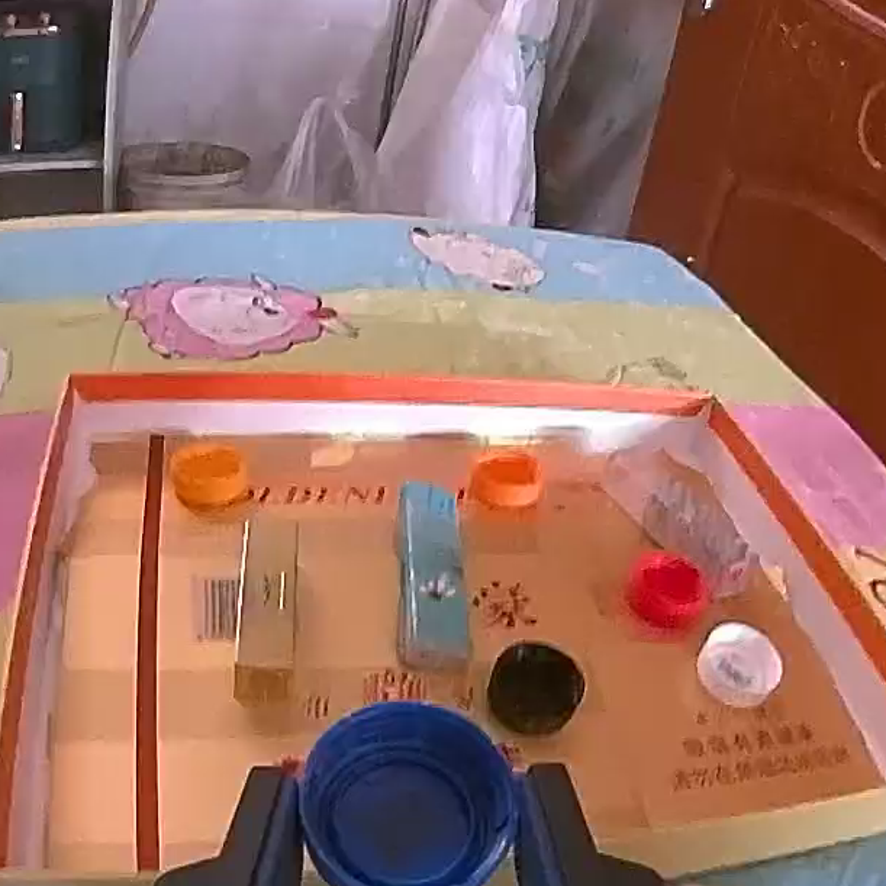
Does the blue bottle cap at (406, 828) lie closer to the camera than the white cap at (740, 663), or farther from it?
closer
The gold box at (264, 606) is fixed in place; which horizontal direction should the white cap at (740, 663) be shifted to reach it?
left
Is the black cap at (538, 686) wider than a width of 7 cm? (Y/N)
N
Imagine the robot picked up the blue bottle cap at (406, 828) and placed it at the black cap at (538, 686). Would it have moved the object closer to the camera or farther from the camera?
farther
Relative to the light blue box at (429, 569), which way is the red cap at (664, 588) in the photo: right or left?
right
